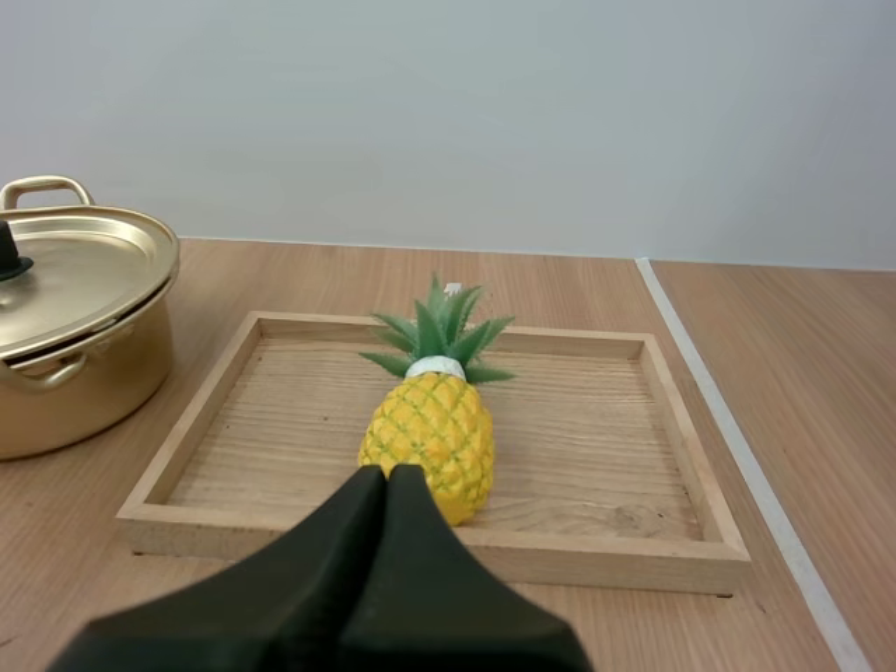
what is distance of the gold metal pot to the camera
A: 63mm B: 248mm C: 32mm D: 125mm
B
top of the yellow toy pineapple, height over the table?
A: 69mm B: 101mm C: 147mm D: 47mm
A
